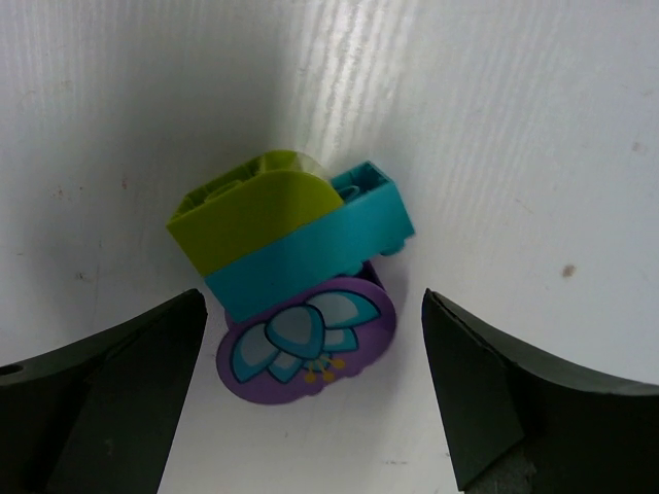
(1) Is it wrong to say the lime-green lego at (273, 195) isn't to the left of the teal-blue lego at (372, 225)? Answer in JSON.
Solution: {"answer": "yes"}
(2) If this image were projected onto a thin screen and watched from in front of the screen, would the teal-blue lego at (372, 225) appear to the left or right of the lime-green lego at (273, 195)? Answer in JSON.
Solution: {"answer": "right"}
